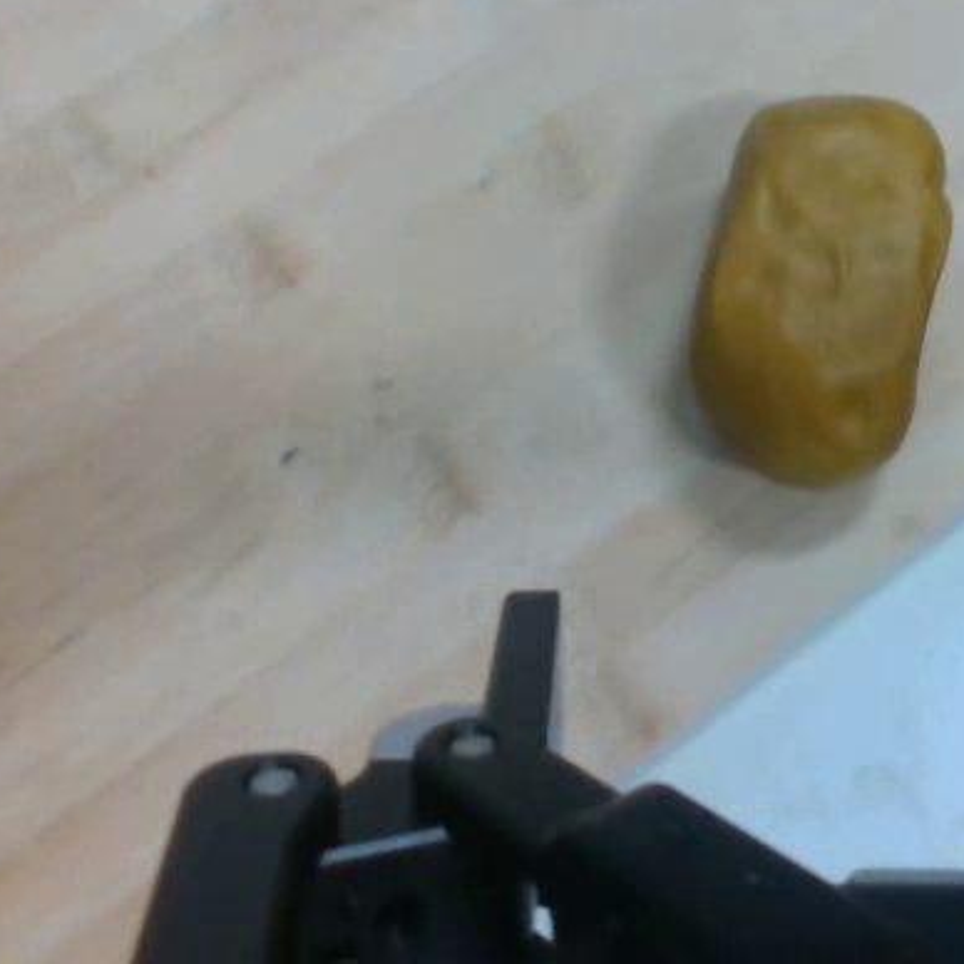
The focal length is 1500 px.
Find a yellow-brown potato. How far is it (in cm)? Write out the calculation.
Pixel: (831, 242)
Edges: (779, 478), (860, 99)
Span in pixels = sqrt((860 - 779)**2 + (478 - 99)**2) = 388 px
True span ~ 8.9 cm
Depth = focal length * true span / span in pixels = 1500 * 8.9 / 388 = 34.4 cm
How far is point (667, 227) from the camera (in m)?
0.377
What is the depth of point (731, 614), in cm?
35.8
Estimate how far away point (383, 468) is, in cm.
35.8
